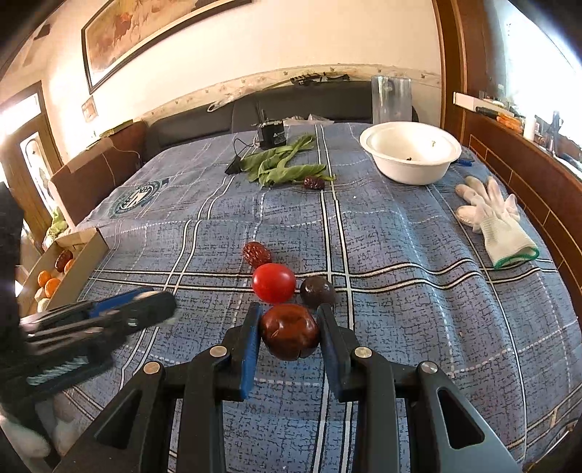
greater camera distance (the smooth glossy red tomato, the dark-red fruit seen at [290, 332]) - the smooth glossy red tomato
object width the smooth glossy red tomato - 3 cm
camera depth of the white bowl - 29 cm
